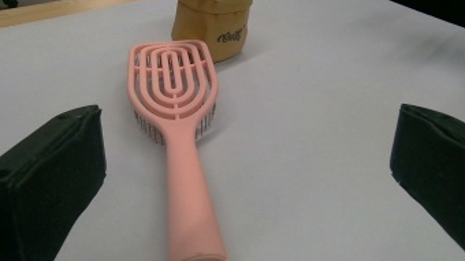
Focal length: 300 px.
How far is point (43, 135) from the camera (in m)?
0.070
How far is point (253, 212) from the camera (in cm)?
19.7
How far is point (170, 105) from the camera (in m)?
0.231
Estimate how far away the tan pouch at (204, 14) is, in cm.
31.7
